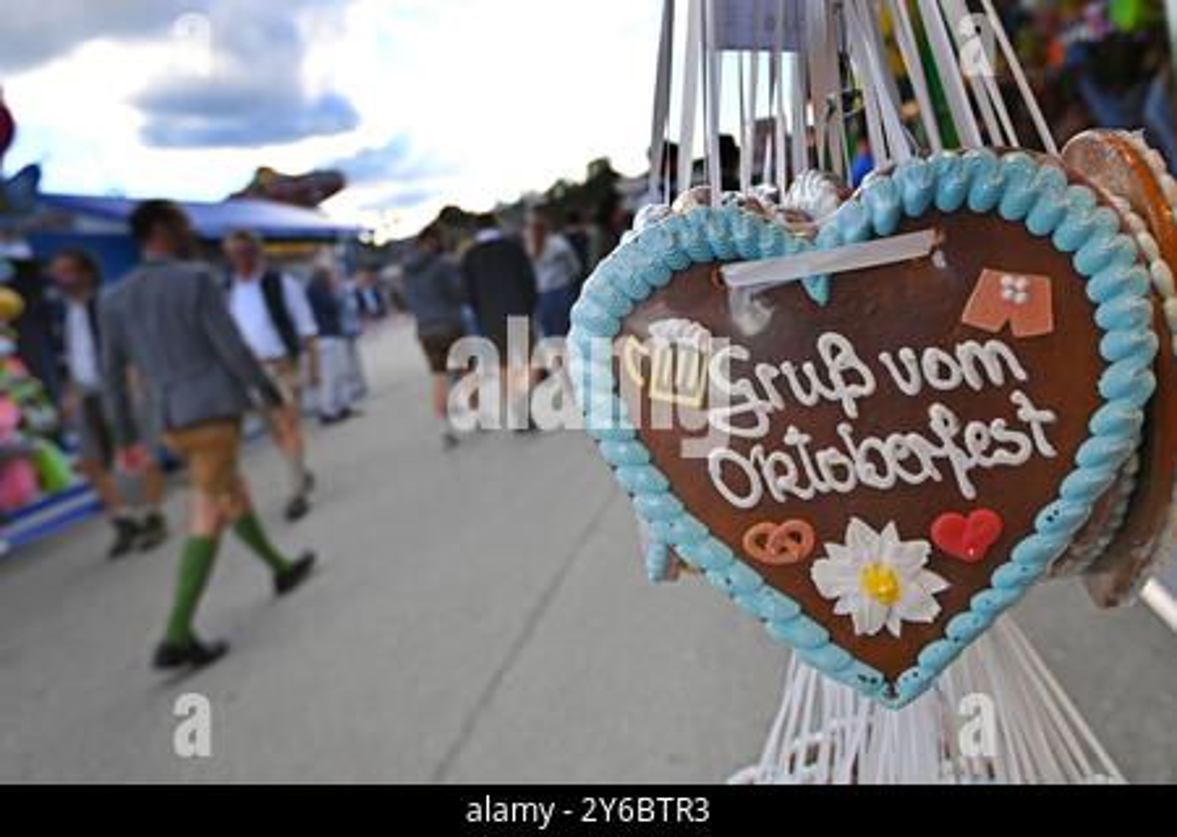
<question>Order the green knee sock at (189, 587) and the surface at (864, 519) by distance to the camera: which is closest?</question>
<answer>The surface at (864, 519)</answer>
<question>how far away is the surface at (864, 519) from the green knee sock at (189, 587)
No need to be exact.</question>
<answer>3.1 m</answer>
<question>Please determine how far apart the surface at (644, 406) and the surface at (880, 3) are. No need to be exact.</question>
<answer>0.5 m</answer>
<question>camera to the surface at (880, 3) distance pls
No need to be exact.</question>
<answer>1.3 m</answer>
